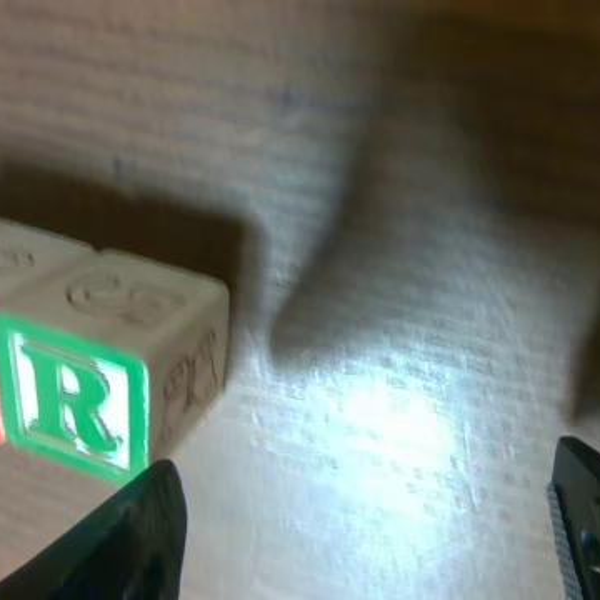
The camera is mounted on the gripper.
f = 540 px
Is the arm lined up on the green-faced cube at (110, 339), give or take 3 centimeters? no
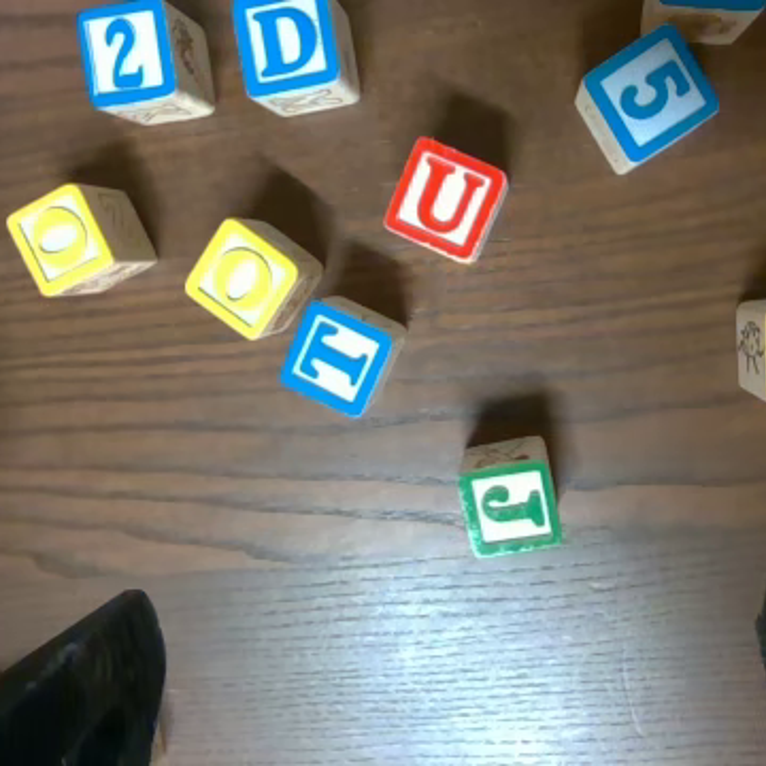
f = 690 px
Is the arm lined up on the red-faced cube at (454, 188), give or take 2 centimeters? no
